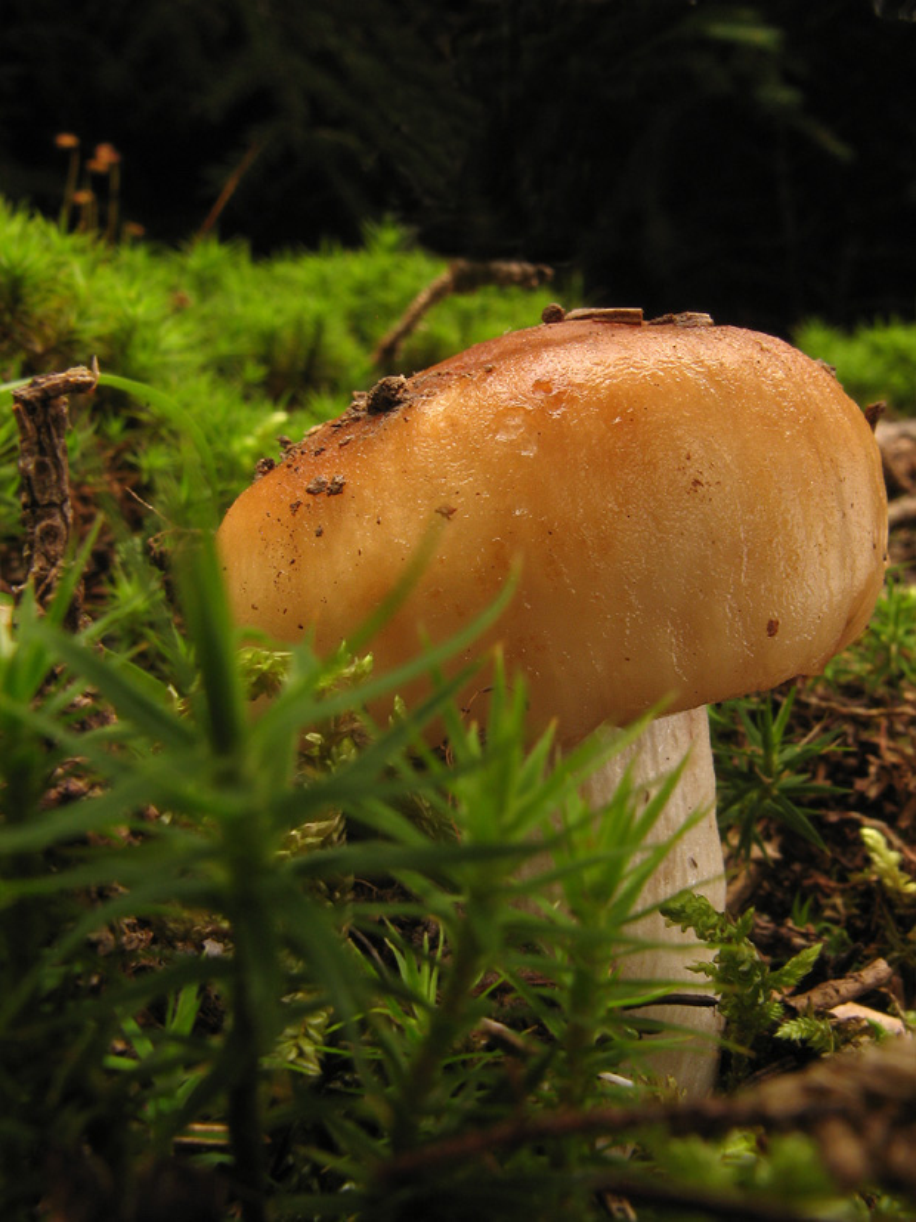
For a two-finger grasp, how wide is the mushroom at (603, 534)?
a. 6.7 centimetres
b. 4.4 centimetres
a.
I'm curious how wide the green plant at (746, 980) is.
1.1 centimetres.
When you look at this photo, can you tell me which of the two, the mushroom stem at (670, 881) or the mushroom at (603, 534), is positioned farther away from the camera that took it?
a. the mushroom
b. the mushroom stem
b.
